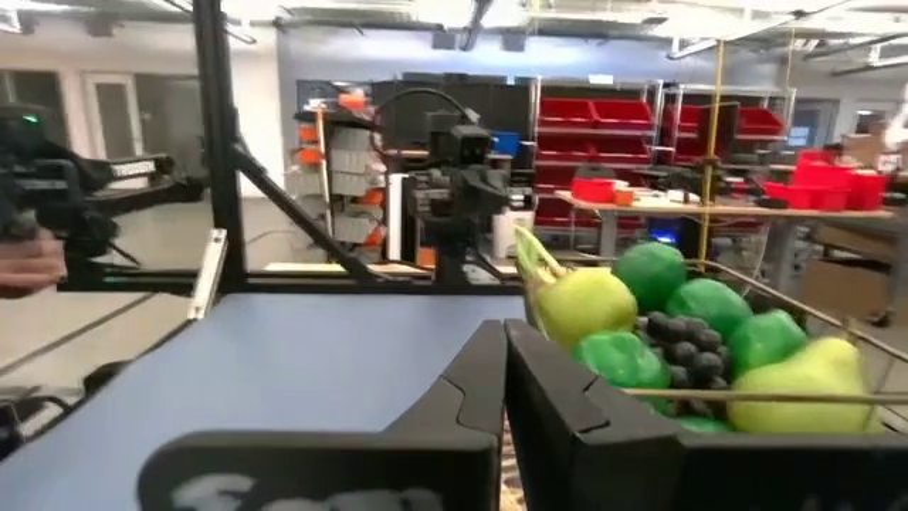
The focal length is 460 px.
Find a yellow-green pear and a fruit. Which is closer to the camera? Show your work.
Yellow-green pear: at (585, 304), depth ≈ 33.4 cm
Fruit: at (650, 268), depth ≈ 41.3 cm
Compare the depths: 33.4 < 41.3
Closer to the camera: yellow-green pear
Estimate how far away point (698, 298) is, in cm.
37.5
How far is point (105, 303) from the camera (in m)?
0.690
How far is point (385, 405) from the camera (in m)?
0.441
